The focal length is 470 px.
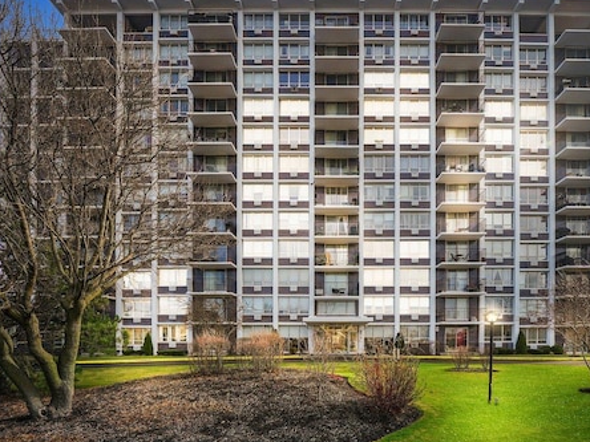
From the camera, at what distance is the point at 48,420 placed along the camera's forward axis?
13212 millimetres

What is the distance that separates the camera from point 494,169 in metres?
45.1

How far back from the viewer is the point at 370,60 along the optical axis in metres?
44.8

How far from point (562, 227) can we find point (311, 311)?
25.5 metres

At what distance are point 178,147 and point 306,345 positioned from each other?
30678mm

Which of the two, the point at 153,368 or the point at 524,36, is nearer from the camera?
the point at 153,368

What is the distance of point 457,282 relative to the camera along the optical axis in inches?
1721

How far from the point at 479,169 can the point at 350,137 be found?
1231cm

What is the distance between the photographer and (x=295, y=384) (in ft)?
59.2

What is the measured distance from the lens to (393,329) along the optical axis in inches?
1693

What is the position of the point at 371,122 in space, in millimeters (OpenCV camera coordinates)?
(7209, -9306, 44365)

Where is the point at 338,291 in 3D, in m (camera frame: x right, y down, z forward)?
(3.99, 6.56, 43.46)

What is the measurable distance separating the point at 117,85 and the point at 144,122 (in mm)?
1332

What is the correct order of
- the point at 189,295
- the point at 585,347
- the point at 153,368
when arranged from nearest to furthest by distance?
the point at 585,347
the point at 153,368
the point at 189,295

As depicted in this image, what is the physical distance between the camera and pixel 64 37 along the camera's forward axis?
14.2 m

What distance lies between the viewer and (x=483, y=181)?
4444 cm

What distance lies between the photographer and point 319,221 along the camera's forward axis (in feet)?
146

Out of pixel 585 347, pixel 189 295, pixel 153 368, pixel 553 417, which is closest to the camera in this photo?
pixel 553 417

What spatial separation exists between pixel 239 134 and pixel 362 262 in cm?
1654

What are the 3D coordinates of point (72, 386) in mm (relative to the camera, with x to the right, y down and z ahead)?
(-6808, 5078, 14080)

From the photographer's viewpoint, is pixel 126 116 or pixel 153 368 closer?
pixel 126 116

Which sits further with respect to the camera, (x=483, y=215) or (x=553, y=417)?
(x=483, y=215)

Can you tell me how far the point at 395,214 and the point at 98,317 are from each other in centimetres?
2937
